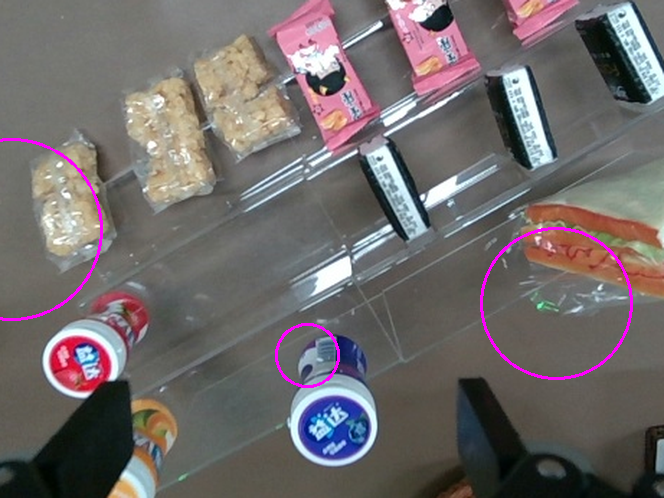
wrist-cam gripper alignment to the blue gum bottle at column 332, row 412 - 0.7 cm to the right, 10.4 cm down
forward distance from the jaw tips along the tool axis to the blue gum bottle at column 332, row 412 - 17.4 cm
